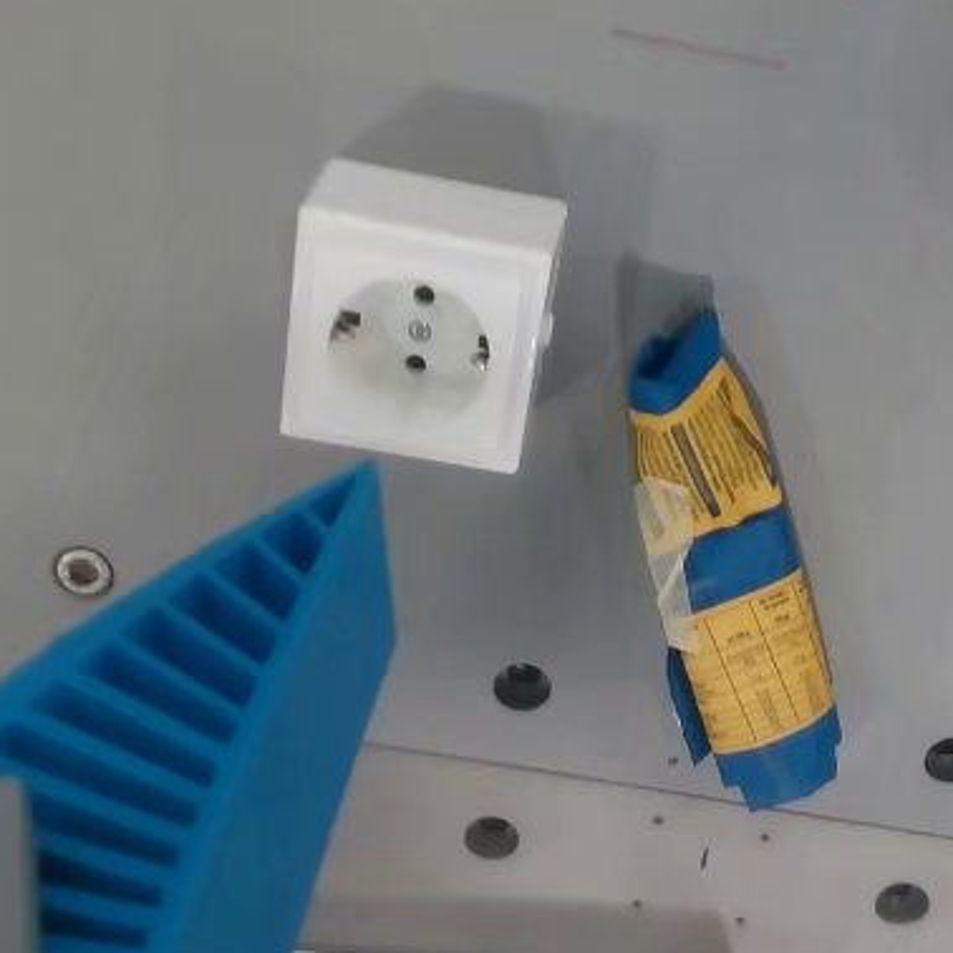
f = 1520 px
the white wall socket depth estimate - 39.3 centimetres.
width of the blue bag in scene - 4.2 centimetres.
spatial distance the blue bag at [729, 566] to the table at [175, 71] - 19.5 centimetres.
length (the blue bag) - 14.9 centimetres.
